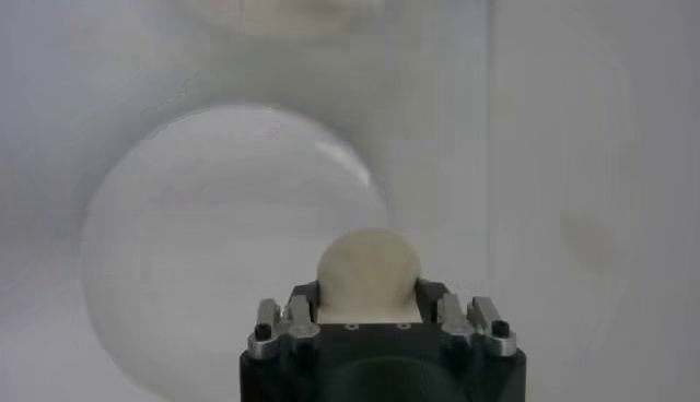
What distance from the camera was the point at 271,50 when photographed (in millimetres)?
399

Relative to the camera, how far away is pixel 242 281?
385 millimetres

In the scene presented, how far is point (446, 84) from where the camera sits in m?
0.500

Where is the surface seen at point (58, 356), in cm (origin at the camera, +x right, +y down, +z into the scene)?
(-26.6, 13.5, 32.3)

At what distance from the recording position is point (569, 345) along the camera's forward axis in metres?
0.437

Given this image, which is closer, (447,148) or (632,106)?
(632,106)

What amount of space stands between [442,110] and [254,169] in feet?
0.889

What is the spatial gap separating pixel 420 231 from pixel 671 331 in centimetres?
27.3

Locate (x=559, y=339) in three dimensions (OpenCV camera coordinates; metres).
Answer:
(0.259, 0.165, 0.448)

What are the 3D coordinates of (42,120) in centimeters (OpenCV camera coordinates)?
(-27.5, -7.7, 31.6)

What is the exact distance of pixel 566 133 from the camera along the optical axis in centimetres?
43.9

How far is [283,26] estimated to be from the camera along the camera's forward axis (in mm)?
405

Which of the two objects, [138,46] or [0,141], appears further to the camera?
[138,46]

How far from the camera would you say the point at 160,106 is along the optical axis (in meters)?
0.354

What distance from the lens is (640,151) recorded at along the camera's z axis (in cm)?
36.9

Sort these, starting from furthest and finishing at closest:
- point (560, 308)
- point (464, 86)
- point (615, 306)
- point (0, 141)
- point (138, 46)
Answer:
point (464, 86)
point (560, 308)
point (615, 306)
point (138, 46)
point (0, 141)

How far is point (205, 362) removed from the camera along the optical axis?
365mm

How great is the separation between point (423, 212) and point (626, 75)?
0.877 ft

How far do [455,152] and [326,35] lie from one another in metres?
0.231

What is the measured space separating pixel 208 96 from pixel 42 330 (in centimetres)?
26.4

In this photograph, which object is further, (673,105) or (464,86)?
(464,86)

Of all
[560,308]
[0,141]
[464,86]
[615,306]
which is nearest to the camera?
[0,141]
